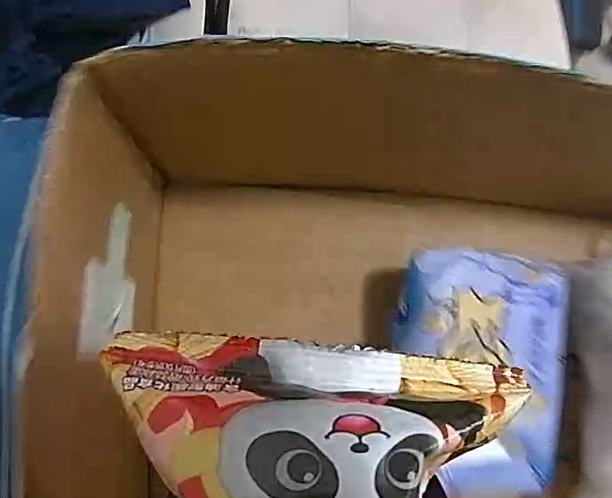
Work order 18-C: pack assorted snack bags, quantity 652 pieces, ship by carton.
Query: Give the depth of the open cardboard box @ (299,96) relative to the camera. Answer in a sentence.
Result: The picture puts the open cardboard box @ (299,96) at a depth of 17.3 cm.
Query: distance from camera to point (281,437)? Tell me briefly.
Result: The z-distance from the camera to point (281,437) is 9.1 cm.
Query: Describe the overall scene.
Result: The view looks down into an open brown cardboard box holding a colourful panda-printed bag and a light blue-purple packet with a gold star-like design. A piece of pale tape is stuck to the left inner wall, and bluish and white surfaces are visible outside the box.
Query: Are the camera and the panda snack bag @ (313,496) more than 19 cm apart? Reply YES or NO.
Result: NO
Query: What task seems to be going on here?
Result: Packaged items seem to be being placed into or taken out of a box.
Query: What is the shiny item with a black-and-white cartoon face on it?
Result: It is a snack-style bag with a cartoon panda printed on it.
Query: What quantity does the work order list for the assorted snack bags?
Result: 652 pieces
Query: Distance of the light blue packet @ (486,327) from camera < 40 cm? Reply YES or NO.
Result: YES
